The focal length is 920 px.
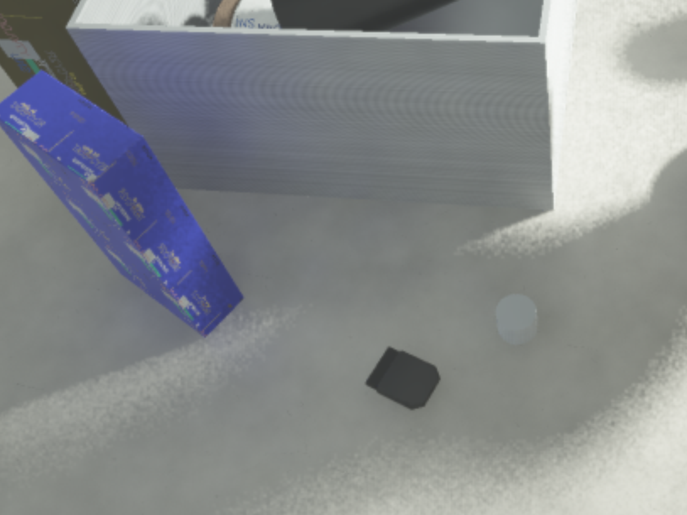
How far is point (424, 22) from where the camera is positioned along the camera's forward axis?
30.61 inches

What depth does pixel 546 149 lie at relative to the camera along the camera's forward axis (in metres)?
0.59

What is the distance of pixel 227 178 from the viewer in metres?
0.71

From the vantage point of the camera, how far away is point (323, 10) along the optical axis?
1.952 feet

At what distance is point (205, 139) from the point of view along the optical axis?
26.49 inches

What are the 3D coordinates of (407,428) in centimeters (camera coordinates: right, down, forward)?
(4.1, 10.9, 59.1)

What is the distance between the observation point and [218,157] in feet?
2.26

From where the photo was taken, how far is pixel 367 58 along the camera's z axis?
0.56m

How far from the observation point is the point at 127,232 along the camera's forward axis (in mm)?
551

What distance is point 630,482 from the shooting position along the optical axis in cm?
53.9
